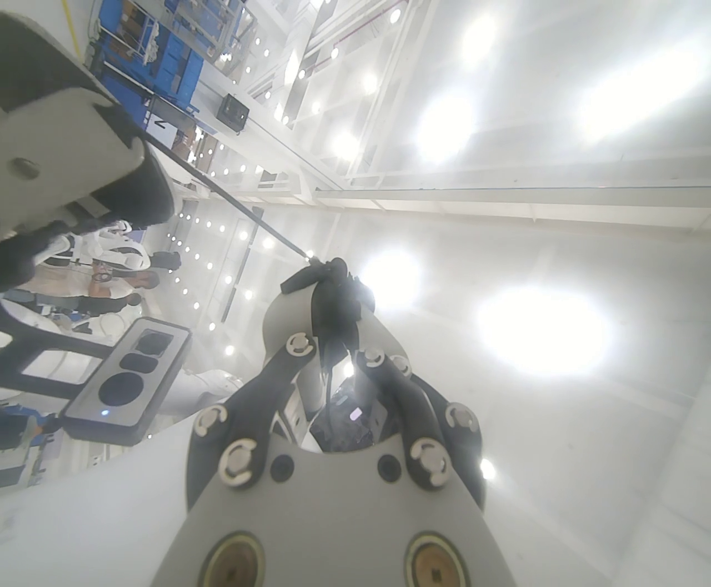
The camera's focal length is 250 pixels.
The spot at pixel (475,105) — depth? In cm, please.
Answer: 295.6 cm
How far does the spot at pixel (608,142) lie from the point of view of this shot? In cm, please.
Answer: 191.7 cm
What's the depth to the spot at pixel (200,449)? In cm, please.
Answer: 6.9 cm
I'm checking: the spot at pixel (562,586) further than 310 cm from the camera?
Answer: No
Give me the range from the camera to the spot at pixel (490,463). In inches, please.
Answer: 83.2 in
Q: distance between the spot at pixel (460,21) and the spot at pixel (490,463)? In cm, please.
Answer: 517.5 cm
